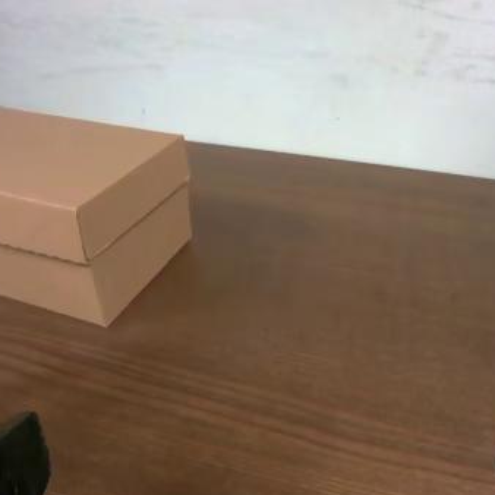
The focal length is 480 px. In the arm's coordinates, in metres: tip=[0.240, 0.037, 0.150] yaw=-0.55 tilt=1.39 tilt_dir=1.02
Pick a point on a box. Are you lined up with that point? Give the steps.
Box: pixel (32, 199)
Going straight down, the gripper lands: below the picture
Gap right in the picture ≈ -0.152 m
Gap up in the picture ≈ 0.205 m
Picture right, in the arm's axes = (cos(yaw), sin(yaw)) = (cos(-0.55), sin(-0.55)) = (0.853, -0.523)
Picture up, in the arm's axes = (-sin(yaw), cos(yaw)) = (0.523, 0.853)
Move = gap right × picture right + gap up × picture up = -0.152 × (0.853, -0.523) + 0.205 × (0.523, 0.853) = (-0.022, 0.254) m
New position = tip + move = (0.240, 0.037) + (-0.022, 0.254) = (0.218, 0.291) m
Length of the move = √((-0.022)² + 0.254²) = 0.255 m
Lined up (within 0.02 m)? 0.255 ≥ 0.02, so no
